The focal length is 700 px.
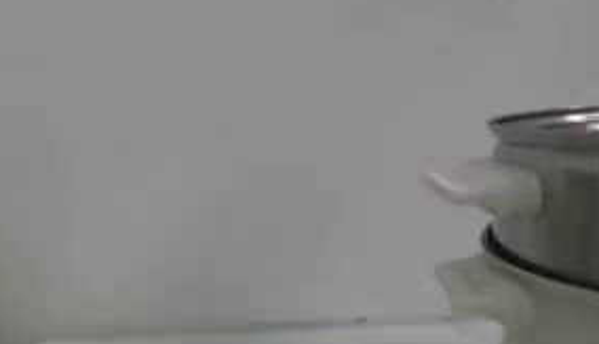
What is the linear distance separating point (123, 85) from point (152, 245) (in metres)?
0.16

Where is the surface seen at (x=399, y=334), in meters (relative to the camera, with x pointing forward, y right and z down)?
(0.689, 0.099, 0.162)

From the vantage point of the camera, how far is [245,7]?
68.7cm

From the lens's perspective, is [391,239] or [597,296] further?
[391,239]

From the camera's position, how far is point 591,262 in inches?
12.63

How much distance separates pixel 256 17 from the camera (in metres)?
0.69

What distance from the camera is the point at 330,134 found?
702mm

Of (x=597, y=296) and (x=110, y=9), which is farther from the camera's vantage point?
(x=110, y=9)

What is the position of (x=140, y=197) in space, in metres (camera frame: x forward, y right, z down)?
(0.707, -0.164, 0.026)

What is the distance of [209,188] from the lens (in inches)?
27.85

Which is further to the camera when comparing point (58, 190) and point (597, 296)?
point (58, 190)

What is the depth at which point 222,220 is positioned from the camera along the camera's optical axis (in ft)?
2.33

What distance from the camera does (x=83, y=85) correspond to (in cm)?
69.3

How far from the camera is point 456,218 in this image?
712mm

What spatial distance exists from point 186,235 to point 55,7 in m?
0.26

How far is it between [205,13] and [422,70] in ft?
0.71

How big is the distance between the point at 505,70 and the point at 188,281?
14.83 inches

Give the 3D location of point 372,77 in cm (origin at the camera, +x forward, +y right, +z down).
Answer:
(69.5, 6.9, -9.0)

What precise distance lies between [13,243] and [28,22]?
0.740ft

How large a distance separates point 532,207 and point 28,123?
1.729ft

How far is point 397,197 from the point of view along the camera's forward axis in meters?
0.71
